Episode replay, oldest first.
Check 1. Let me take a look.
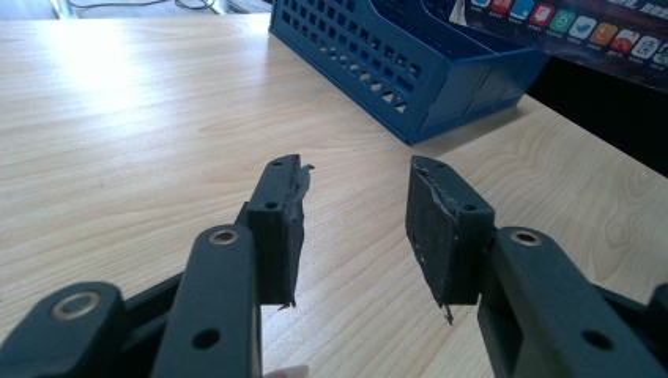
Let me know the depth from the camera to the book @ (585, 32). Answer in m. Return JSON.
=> {"estimate_m": 0.258}
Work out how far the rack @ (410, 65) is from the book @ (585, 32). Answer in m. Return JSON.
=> {"estimate_m": 0.133}
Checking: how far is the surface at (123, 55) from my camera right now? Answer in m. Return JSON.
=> {"estimate_m": 0.321}
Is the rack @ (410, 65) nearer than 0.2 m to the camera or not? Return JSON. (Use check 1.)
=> {"estimate": false}
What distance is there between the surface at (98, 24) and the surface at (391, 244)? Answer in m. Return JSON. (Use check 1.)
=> {"estimate_m": 0.367}
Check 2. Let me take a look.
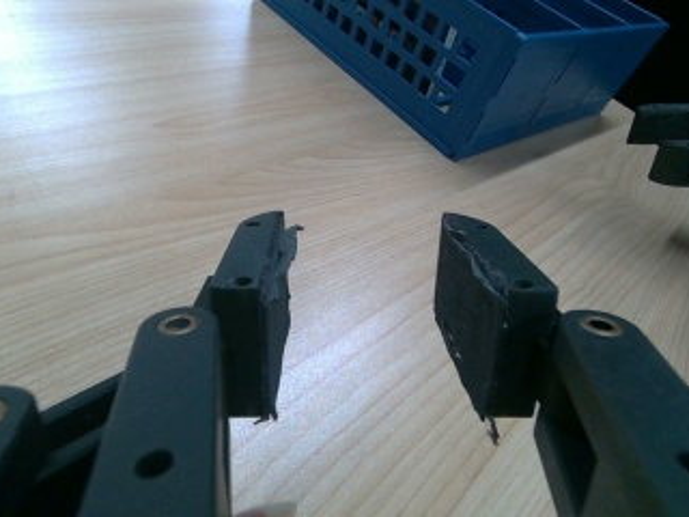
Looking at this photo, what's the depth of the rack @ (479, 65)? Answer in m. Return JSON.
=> {"estimate_m": 0.289}
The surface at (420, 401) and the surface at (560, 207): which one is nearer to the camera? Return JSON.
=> {"estimate": "surface at (420, 401)"}
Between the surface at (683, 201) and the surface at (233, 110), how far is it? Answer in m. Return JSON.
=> {"estimate_m": 0.367}
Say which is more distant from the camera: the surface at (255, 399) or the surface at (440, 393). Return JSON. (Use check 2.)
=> {"estimate": "surface at (440, 393)"}
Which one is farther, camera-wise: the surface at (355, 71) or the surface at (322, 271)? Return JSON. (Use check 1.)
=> {"estimate": "surface at (355, 71)"}
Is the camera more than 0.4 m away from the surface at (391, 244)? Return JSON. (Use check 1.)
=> {"estimate": false}
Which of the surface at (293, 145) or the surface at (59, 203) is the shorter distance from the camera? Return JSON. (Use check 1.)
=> {"estimate": "surface at (59, 203)"}
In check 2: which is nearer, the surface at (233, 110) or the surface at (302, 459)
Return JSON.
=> {"estimate": "surface at (302, 459)"}
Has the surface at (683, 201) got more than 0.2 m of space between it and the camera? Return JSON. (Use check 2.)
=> {"estimate": true}
